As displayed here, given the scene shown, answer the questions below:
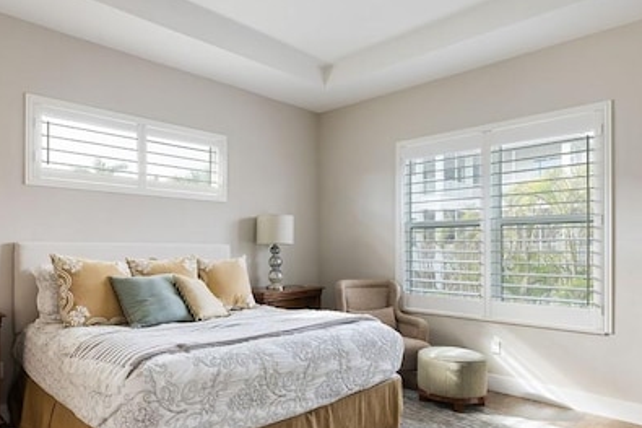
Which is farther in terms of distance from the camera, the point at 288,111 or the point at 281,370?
the point at 288,111

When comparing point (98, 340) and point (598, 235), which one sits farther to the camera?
point (598, 235)

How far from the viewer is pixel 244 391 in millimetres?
1946

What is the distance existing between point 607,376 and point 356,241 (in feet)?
8.13

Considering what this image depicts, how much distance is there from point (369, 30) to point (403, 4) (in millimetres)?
444

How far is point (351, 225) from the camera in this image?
16.7ft

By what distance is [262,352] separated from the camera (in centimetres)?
209

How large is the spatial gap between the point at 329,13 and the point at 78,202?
2.37 m

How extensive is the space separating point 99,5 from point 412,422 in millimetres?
3486

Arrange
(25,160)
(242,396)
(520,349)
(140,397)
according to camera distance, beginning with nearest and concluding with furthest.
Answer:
(140,397) < (242,396) < (25,160) < (520,349)

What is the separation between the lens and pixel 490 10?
3.63 meters

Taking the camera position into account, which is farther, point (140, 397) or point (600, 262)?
point (600, 262)

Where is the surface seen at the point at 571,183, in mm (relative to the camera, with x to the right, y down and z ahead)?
(1885, -211, 3747)

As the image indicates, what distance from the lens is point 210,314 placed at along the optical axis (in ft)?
9.51

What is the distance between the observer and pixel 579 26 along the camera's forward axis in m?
3.61

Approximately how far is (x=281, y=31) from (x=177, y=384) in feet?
10.2

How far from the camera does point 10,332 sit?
2.91 metres

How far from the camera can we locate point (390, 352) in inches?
111

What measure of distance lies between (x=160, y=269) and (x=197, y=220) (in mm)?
1047

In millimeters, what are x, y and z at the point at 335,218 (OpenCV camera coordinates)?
(142, 76, 5236)

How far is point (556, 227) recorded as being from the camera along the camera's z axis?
3.78 m

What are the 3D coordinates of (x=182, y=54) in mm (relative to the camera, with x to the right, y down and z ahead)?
(-1128, -1263, 3781)

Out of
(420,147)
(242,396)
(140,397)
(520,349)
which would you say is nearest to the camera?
(140,397)
